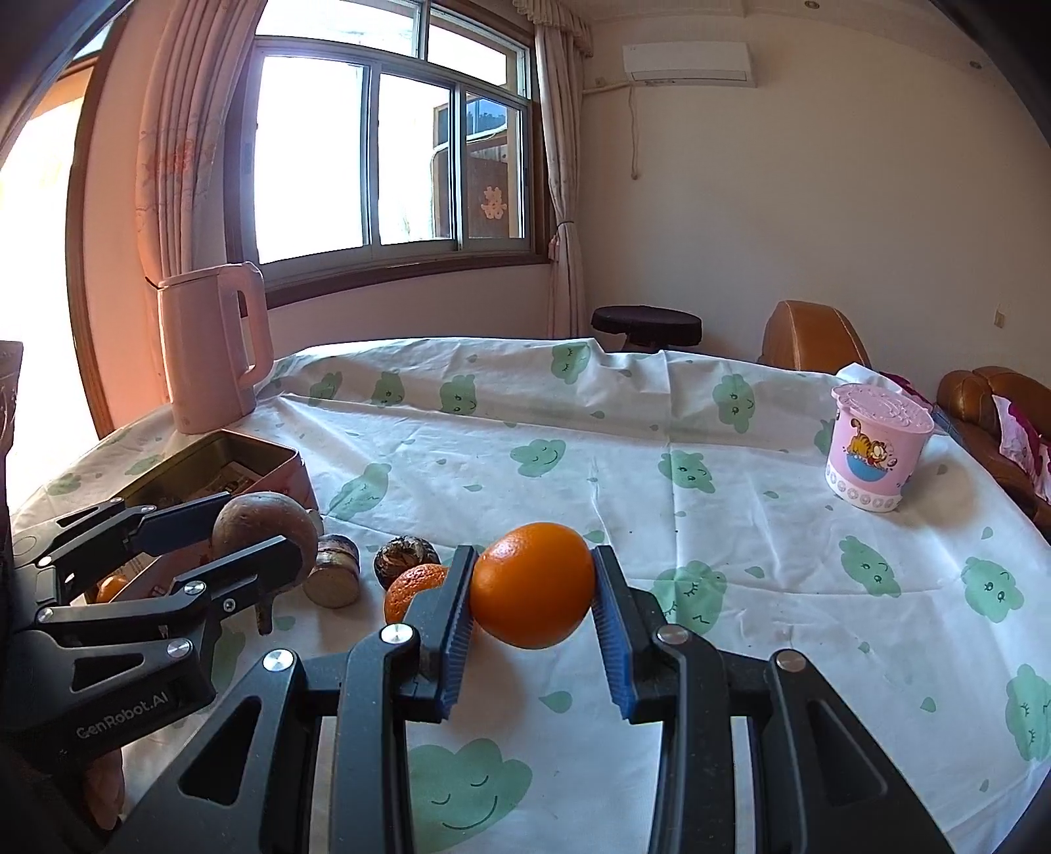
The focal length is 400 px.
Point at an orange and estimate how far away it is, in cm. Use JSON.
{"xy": [534, 579], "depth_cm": 9.6}
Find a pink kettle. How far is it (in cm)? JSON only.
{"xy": [209, 372], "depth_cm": 39.1}
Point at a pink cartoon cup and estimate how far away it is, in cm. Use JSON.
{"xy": [866, 449], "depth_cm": 23.3}
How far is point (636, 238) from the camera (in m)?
2.145
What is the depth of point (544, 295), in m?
2.254
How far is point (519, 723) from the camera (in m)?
0.139
